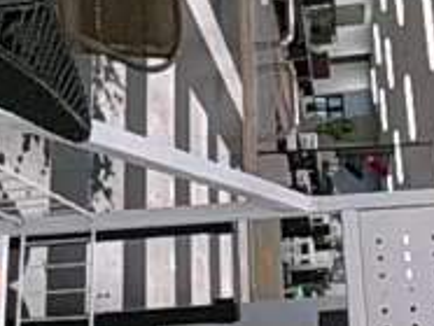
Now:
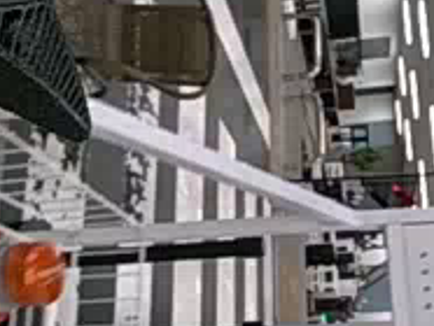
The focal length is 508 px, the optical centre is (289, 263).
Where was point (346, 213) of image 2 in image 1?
[304, 199]
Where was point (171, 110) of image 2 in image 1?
[139, 83]
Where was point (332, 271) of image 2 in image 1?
[308, 243]
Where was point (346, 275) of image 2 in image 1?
[322, 247]
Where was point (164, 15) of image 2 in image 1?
out of view
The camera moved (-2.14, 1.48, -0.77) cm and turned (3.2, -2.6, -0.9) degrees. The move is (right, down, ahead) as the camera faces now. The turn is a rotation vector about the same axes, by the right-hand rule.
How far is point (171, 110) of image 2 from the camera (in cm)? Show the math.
Same point in image 1: (139, 83)
Lens distortion: small
Without the rotation = (139, 83) rotated by (-3.2, 2.6, 0.9) degrees = (169, 114)
Shift in y = 114 - 110 = 4 px, too small to triangulate
Estimated depth ≈ 346.6 cm
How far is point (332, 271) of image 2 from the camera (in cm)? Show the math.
Same point in image 1: (308, 243)
Lens distortion: small
Without the rotation = (308, 243) rotated by (-3.2, 2.6, 0.9) degrees = (331, 272)
Shift in x = 331 - 332 = -1 px, too small to triangulate
Estimated depth ≈ 982.5 cm
